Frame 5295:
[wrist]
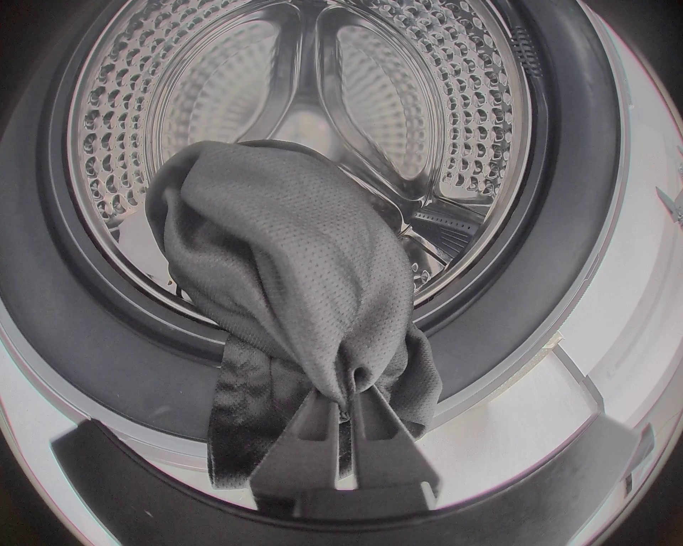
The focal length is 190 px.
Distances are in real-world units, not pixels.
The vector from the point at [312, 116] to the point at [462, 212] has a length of 264 millimetres.
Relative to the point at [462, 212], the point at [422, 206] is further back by 85 millimetres.
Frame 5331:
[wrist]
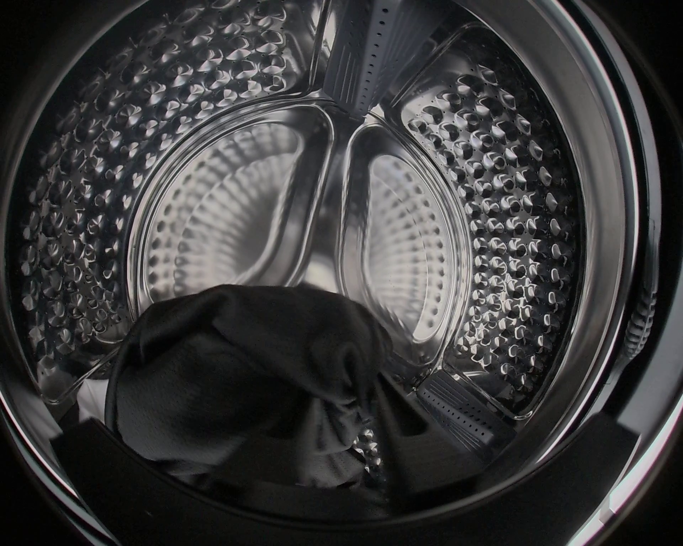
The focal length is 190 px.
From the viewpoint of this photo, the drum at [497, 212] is 186 millimetres away.
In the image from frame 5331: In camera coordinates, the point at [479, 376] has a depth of 213 millimetres.
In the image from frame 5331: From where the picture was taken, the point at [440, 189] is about 238 millimetres away.
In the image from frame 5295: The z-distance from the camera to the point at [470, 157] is 230 millimetres.
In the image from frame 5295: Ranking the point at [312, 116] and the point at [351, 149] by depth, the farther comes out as the point at [351, 149].
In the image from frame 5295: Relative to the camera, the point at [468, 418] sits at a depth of 414 millimetres.
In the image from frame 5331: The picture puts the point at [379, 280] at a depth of 234 millimetres.
